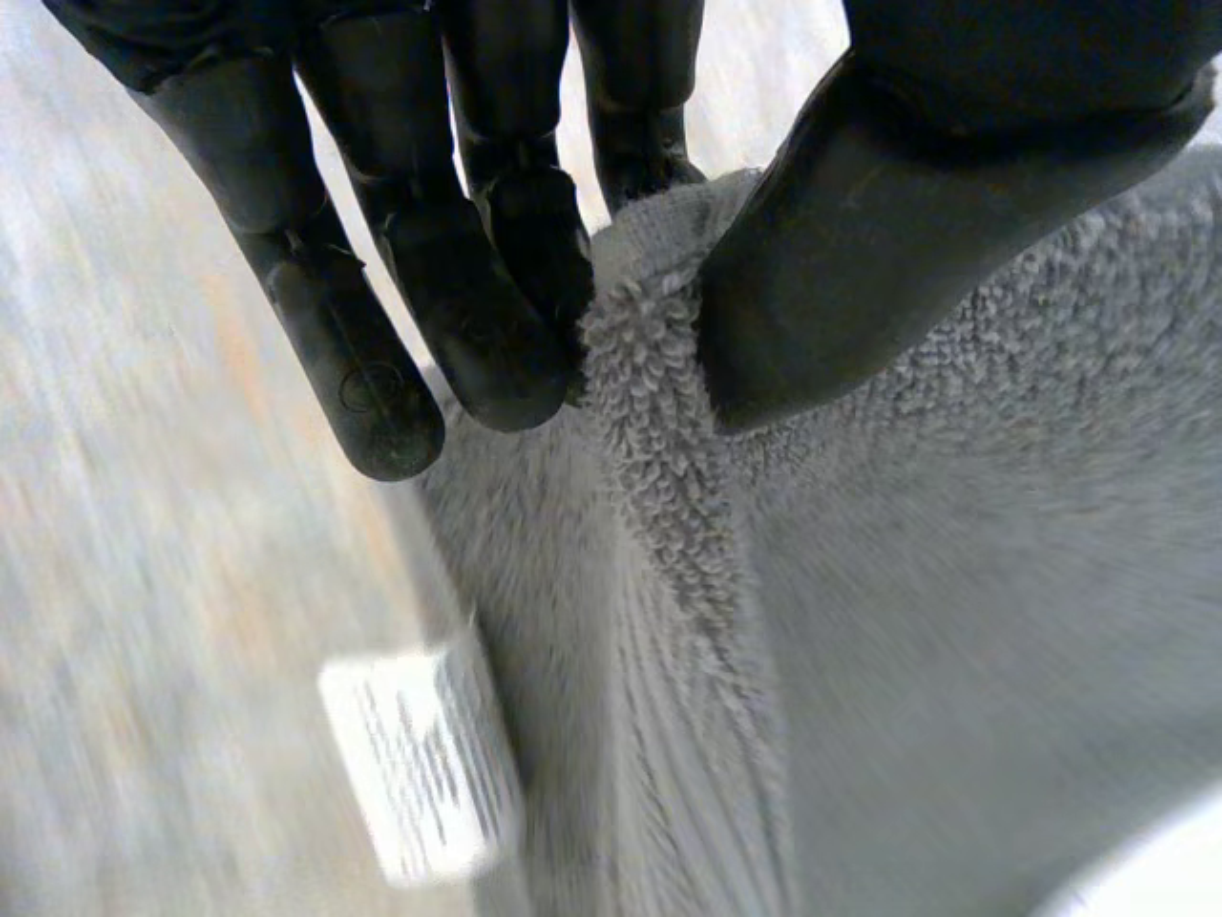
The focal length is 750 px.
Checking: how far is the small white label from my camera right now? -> 19.1 in
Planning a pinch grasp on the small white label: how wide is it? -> 4.0 in
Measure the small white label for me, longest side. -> 5.8 in
